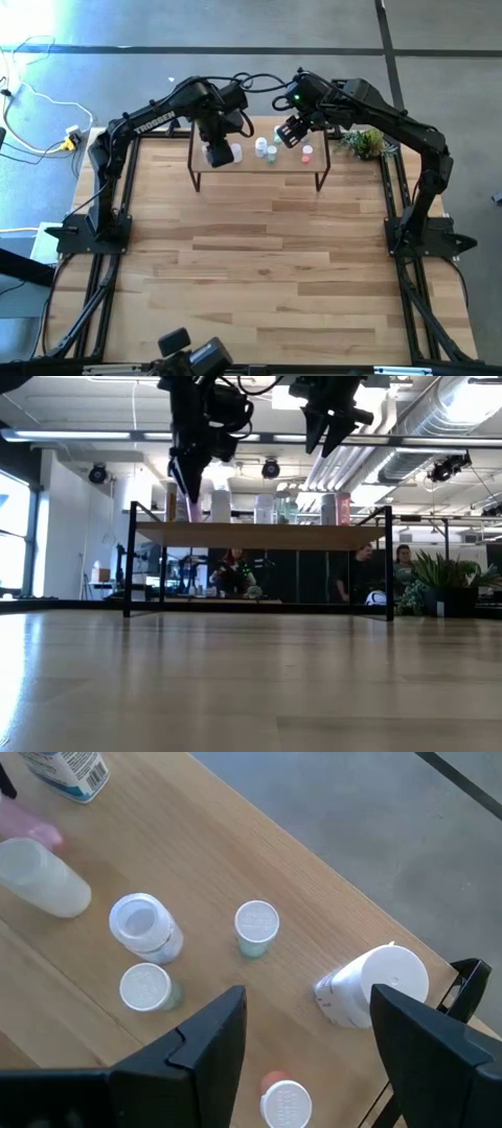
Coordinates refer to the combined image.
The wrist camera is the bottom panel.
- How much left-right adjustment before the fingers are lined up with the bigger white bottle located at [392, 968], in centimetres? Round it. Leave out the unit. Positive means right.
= 5
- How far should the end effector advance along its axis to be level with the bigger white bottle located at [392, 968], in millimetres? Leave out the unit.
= 69
